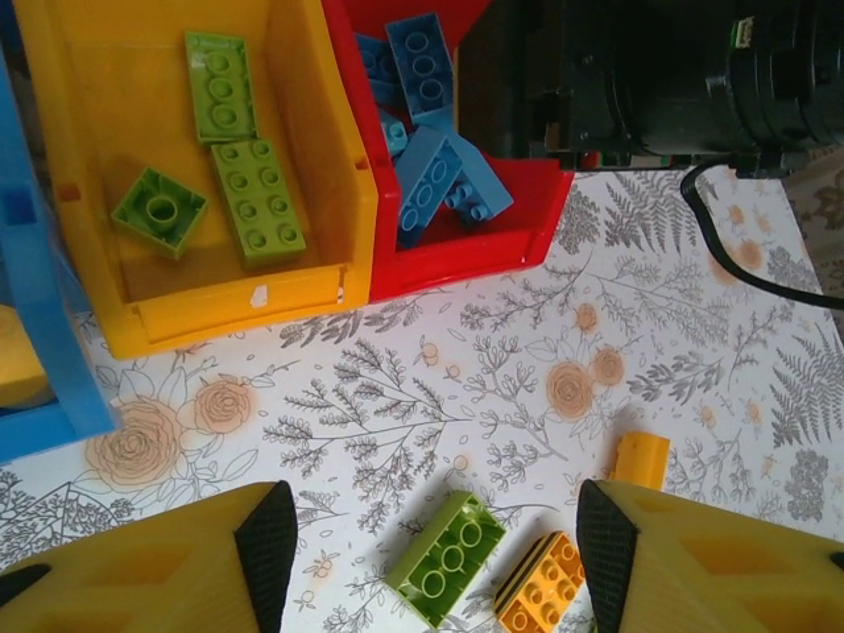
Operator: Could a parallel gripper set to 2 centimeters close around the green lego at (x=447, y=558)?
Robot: No
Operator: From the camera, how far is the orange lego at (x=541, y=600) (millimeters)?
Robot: 286 millimeters
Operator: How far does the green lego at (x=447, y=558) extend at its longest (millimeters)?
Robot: 64 millimeters
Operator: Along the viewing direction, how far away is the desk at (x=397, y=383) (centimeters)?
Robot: 30.1 centimeters
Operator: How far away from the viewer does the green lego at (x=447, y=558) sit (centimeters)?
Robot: 27.6 centimeters
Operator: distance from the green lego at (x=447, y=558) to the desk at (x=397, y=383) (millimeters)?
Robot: 99 millimeters
